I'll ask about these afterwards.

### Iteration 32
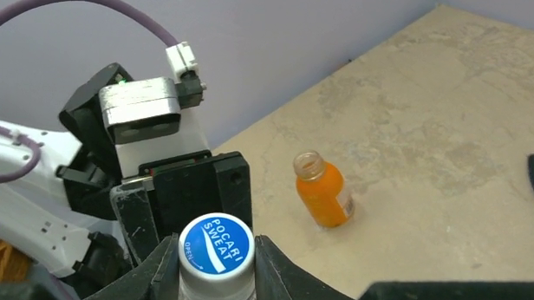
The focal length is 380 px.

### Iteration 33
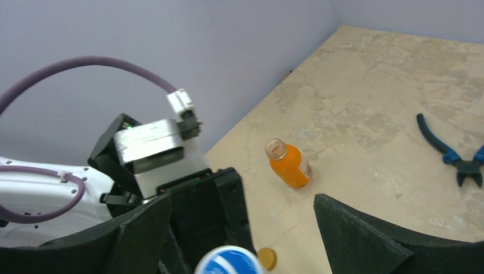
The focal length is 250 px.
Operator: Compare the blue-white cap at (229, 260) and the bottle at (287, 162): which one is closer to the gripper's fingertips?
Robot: the blue-white cap
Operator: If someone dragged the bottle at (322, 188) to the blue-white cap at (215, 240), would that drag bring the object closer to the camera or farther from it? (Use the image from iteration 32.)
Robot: closer
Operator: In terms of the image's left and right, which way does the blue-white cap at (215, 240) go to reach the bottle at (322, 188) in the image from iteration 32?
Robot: right
